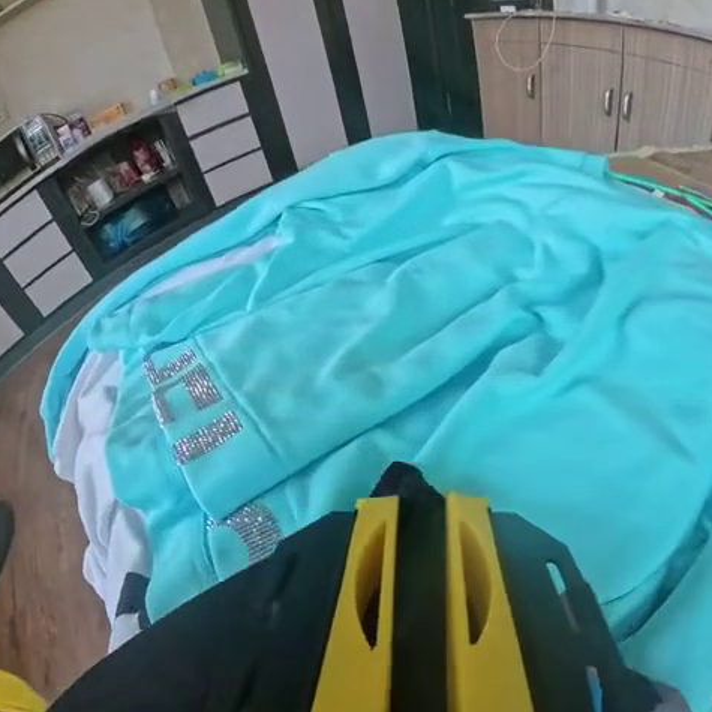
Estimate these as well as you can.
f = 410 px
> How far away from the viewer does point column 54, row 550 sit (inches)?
~43.1 in.
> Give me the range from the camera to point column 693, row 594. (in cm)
~12.0 cm.
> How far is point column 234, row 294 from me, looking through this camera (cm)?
~39.5 cm.
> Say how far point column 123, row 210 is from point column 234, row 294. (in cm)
~261.2 cm.
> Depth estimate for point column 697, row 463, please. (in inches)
~6.2 in.
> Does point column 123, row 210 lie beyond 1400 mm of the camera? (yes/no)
Yes.
